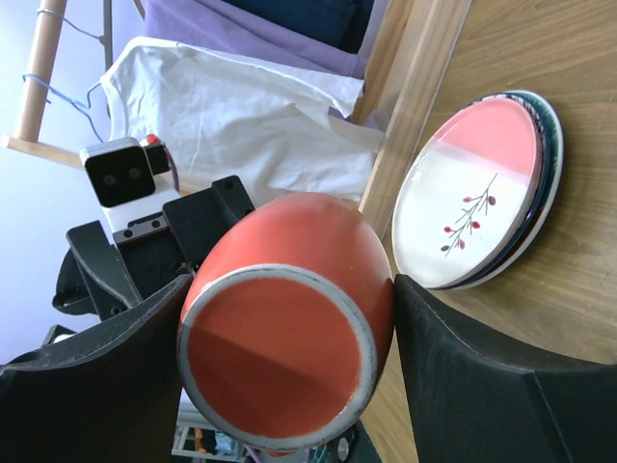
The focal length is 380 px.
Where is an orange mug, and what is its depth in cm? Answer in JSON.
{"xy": [285, 337], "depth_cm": 10.3}
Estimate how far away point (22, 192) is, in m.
0.973
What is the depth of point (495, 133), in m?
0.373
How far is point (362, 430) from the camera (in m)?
0.517
